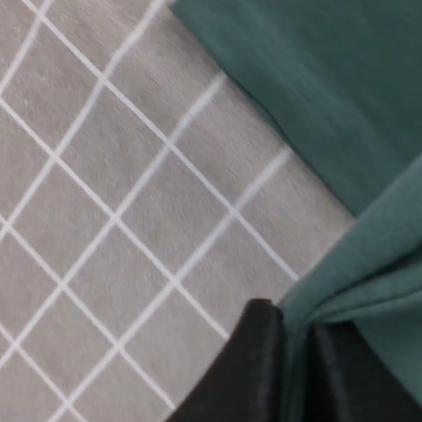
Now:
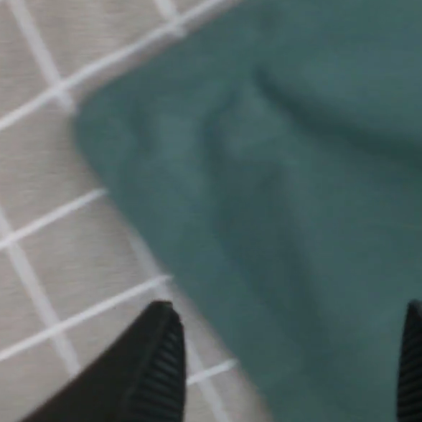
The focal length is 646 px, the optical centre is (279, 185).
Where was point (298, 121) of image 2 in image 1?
[285, 20]
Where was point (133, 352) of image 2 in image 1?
on the gripper
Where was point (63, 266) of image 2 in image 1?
[155, 217]
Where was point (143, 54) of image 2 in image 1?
[158, 20]
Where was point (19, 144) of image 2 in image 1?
[94, 130]
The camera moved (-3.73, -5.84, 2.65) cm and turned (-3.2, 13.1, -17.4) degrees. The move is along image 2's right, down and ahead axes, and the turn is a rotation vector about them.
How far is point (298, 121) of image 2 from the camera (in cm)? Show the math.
Match in image 1: (285, 20)
Lens distortion: small
Without the rotation = (285, 20) rotated by (3.2, -13.1, 17.4) degrees = (193, -35)
Parallax in y = -35 − 121 = -156 px
Pixels from centre = -35 − 185 = -220 px
Depth = (focal length × move down − pixels from centre × move ahead) / parallax = (646 × (-5.84) − (-220) × 2.65) / (-156) = (-3772.64 − (-583)) / (-156) = -3189.64 / (-156) = 20.4 cm
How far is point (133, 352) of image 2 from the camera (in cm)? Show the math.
Match in image 1: it moves with the camera, so can't triangulate
Depth by eye ≈ 9.3 cm
